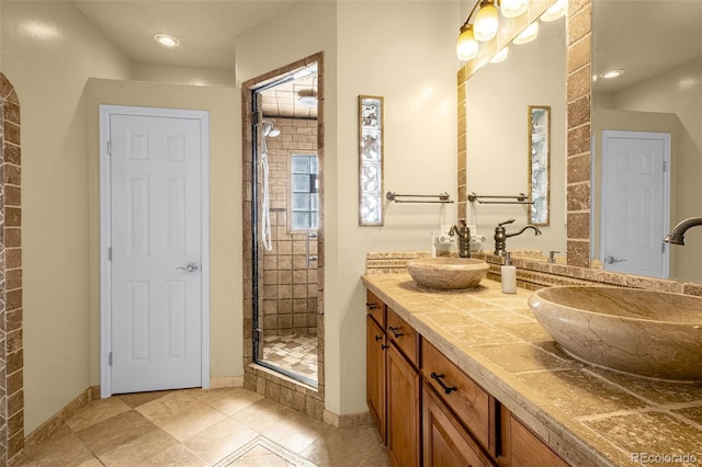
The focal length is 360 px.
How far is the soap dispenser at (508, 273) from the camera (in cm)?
158.6
